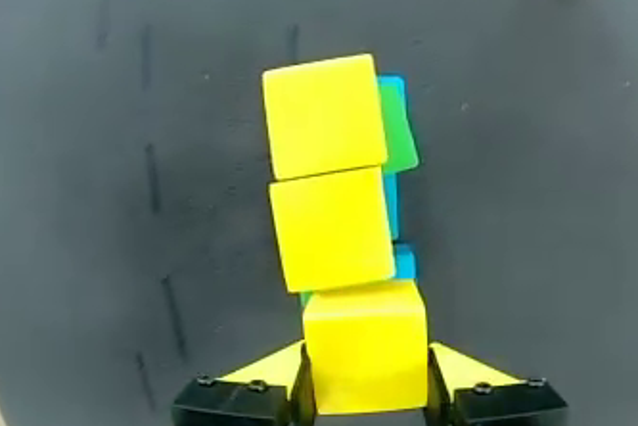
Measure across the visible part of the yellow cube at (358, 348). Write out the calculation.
Actual size ≈ 3.1 cm
Edges: (307, 354), (428, 342)
Apparent size = sqrt((428 - 307)^2 + (354 - 342)^2) = 122 px
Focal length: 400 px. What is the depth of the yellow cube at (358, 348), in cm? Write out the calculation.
Distance from the camera = focal length * actual size / apparent size = 400 * 3.1 / 122 = 10.2 cm
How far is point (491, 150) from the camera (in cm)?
19.6
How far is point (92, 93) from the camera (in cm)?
19.0
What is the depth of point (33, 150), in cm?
18.9
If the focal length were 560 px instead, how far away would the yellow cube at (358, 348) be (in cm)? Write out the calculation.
Distance from the camera = focal length * actual size / apparent size = 560 * 3.1 / 122 = 14.2 cm
